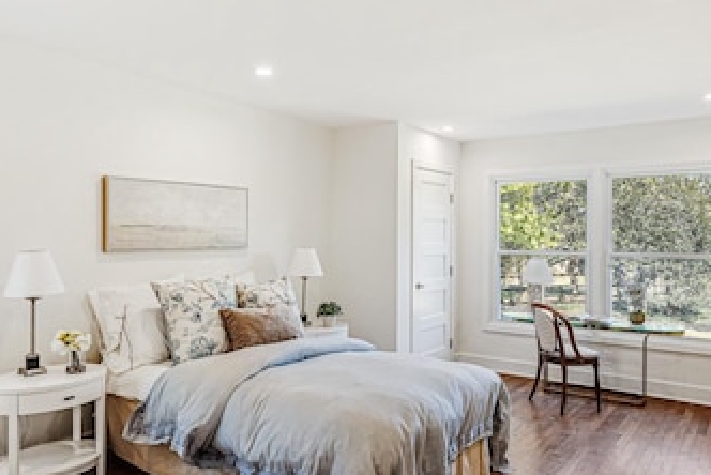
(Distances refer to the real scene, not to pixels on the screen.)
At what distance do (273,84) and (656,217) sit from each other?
11.7 ft

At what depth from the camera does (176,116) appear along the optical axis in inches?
159

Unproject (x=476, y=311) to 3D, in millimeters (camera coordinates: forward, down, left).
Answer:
(6118, 779, -1249)

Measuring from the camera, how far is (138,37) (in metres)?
3.09

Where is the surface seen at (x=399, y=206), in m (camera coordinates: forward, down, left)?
(5.16, -0.28, -0.37)

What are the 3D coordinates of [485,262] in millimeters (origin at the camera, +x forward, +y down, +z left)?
(6079, 258, -1329)

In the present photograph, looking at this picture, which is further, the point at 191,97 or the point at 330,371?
the point at 191,97

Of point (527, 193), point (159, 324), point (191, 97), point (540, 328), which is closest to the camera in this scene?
point (159, 324)

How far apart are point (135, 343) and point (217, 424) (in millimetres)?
932

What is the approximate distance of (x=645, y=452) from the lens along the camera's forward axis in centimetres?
383

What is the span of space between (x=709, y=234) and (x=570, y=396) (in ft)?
5.95

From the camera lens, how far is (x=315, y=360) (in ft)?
10.6

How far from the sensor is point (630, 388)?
5.26 metres

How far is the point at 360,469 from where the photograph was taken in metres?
2.30

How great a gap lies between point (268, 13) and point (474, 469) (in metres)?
2.61

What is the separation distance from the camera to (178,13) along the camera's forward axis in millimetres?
2765

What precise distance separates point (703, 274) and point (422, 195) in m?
2.47

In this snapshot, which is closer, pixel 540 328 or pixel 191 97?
pixel 191 97

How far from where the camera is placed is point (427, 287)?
221 inches

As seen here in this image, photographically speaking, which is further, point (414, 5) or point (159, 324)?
point (159, 324)

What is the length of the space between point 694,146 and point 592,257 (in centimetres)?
125

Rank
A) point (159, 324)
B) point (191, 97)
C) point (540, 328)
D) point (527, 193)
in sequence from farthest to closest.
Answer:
point (527, 193)
point (540, 328)
point (191, 97)
point (159, 324)

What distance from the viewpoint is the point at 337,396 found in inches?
102
